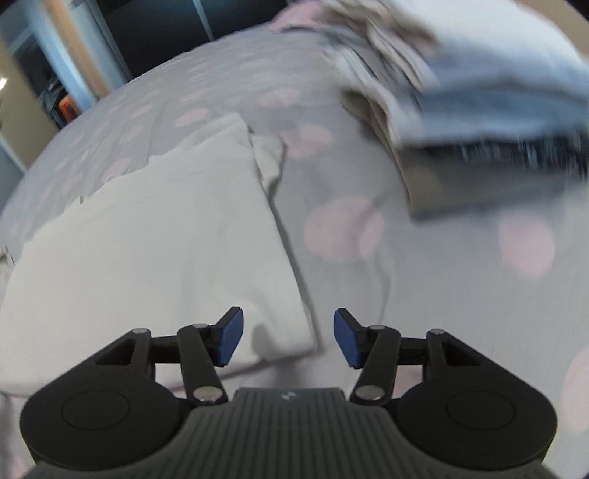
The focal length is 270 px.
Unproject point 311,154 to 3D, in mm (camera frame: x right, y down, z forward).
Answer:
(23, -106, 298)

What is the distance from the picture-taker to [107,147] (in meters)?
0.504

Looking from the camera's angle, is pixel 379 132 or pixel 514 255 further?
pixel 379 132

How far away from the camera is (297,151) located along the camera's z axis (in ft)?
1.008

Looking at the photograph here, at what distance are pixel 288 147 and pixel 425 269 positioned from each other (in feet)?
0.699

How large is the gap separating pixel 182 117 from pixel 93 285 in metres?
0.364

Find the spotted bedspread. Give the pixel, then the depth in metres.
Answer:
(441, 294), 0.177 metres

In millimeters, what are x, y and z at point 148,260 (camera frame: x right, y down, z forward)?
(-147, 12, 259)

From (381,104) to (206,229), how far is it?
0.643ft

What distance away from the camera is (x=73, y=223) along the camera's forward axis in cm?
35.5

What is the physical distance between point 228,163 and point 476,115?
274 mm

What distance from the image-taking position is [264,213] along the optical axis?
25.9 centimetres

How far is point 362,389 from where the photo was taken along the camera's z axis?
0.060m

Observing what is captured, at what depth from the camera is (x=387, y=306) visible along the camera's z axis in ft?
0.600

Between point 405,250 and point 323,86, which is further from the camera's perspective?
point 323,86

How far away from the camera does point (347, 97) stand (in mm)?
331

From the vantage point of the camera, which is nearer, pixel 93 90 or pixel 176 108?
pixel 176 108

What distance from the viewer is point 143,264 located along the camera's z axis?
0.258 m
